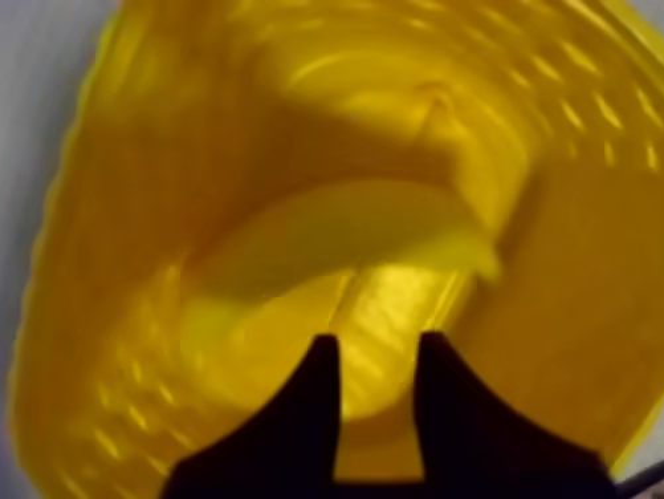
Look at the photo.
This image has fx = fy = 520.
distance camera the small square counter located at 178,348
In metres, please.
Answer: Small square counter not visible
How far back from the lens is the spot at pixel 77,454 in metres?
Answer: 0.164
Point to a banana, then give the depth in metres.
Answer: 335,246, 0.217 m
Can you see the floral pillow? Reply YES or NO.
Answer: NO
